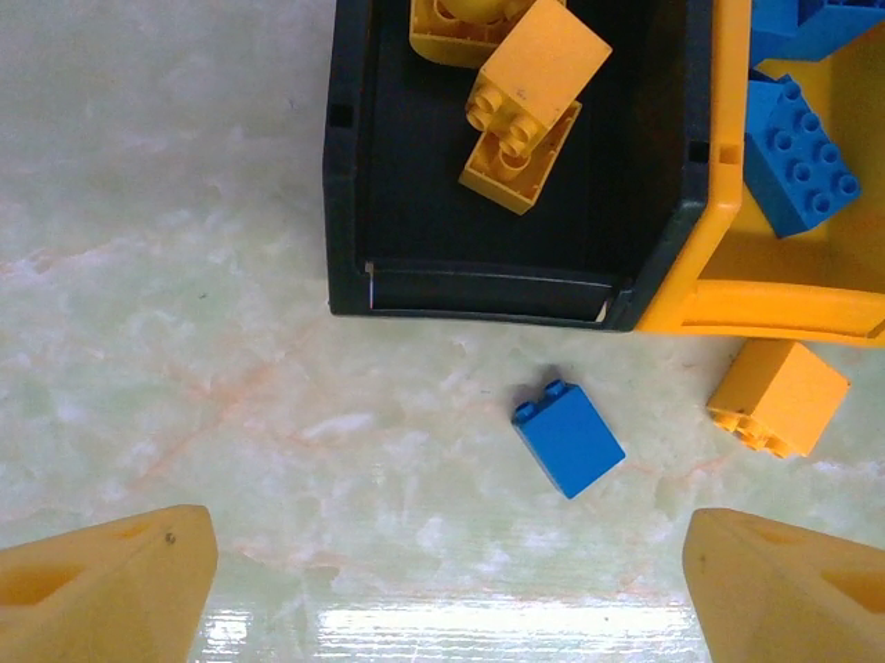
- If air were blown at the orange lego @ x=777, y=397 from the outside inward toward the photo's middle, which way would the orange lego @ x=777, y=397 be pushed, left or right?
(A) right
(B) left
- (B) left
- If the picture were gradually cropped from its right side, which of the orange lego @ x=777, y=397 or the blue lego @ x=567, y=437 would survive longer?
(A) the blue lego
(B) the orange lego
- (A) the blue lego
